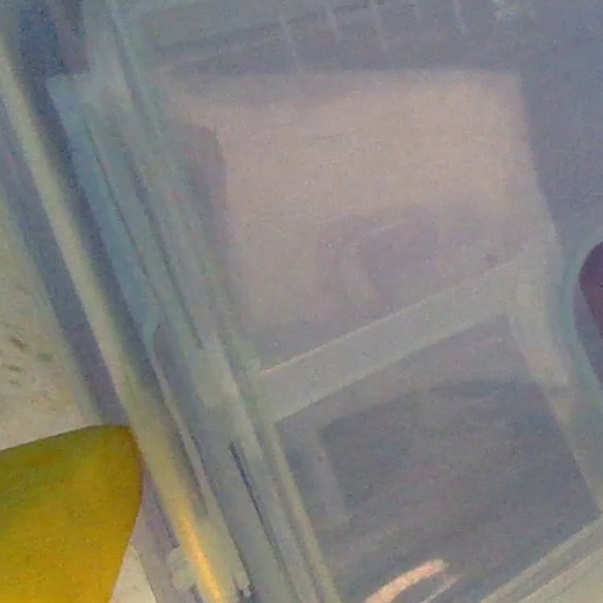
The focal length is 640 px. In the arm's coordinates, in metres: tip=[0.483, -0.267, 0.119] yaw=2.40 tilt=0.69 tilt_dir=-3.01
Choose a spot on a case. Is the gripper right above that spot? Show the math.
Case: at (414, 214)
Where the gripper would land: (238, 358)
Gap right in the picture ≈ 0.061 m
Gap up in the picture ≈ 0.045 m
Picture right, in the arm's axes = (cos(yaw), sin(yaw)) = (cos(2.40), sin(2.40)) = (-0.737, 0.675)
Picture up, in the arm's axes = (-sin(yaw), cos(yaw)) = (-0.675, -0.737)
Move = gap right * picture right + gap up * picture up = 0.061 * (-0.737, 0.675) + 0.045 * (-0.675, -0.737) = (-0.075, 0.008) m
New position = tip + move = (0.483, -0.267) + (-0.075, 0.008) = (0.408, -0.259) m
Length of the move = sqrt((-0.075)^2 + 0.008^2) = 0.075 m
Lined up (within 0.02 m)? 0.075 >= 0.02, so no
